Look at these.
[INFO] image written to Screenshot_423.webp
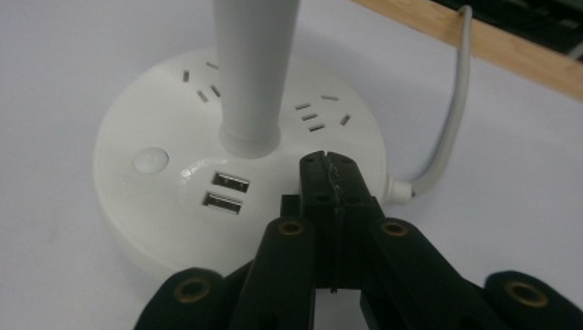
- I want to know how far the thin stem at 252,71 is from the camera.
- 8.9 cm
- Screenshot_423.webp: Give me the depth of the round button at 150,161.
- 11.3 cm
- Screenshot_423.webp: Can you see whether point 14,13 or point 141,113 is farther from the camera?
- point 14,13
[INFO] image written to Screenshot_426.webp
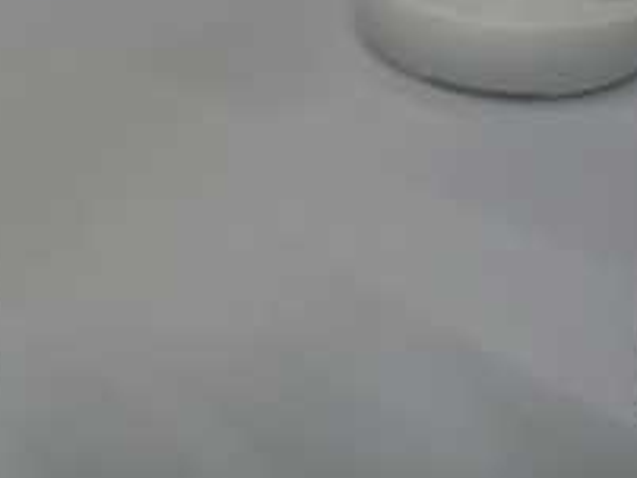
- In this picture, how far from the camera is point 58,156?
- 22.8 cm
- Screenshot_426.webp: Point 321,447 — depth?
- 15.4 cm
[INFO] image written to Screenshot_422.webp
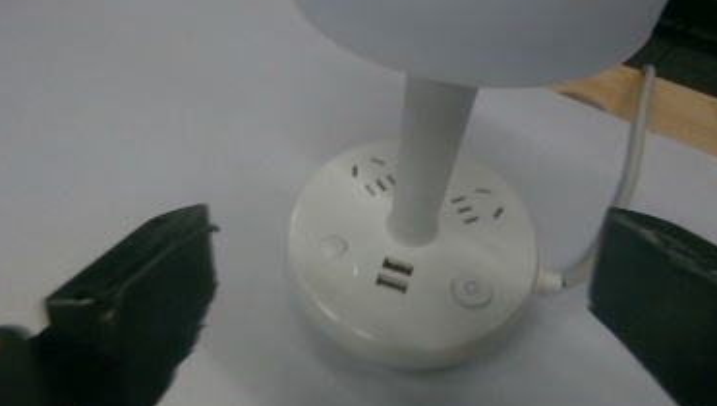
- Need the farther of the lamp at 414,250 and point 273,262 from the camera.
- point 273,262
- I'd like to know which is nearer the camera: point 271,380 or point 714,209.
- point 271,380
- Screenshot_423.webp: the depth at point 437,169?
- 15.7 cm
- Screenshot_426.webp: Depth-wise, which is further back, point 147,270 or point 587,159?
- point 587,159
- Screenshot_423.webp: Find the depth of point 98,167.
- 11.0 cm
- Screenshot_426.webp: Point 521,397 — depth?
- 16.4 cm
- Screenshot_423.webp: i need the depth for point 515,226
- 15.6 cm
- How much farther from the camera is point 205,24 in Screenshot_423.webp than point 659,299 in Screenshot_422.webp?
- 13.2 cm
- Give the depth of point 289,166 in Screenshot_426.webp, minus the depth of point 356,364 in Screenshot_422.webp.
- 3.6 cm
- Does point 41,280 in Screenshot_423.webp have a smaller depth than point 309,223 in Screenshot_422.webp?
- yes
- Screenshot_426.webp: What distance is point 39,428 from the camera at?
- 15.5 cm
